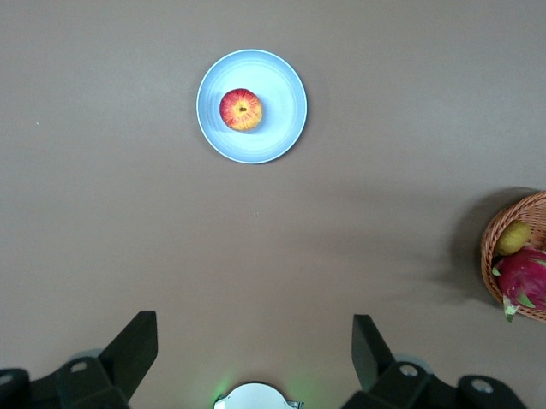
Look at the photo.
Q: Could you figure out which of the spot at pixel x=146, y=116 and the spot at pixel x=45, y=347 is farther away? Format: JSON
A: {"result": "spot at pixel x=45, y=347"}
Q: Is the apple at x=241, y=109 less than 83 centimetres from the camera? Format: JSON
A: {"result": true}
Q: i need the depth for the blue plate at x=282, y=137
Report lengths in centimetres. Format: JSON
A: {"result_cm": 61.7}
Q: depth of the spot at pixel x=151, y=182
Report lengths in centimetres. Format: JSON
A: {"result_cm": 65.7}
